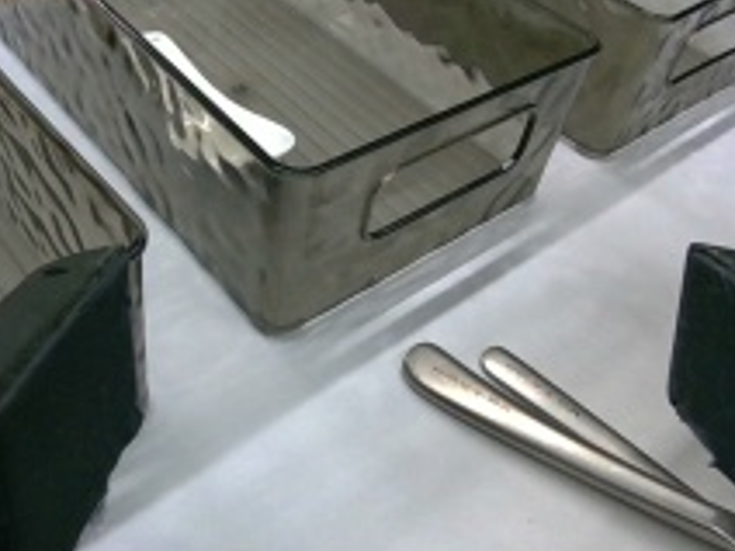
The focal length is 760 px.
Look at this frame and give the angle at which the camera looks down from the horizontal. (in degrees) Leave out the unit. 47
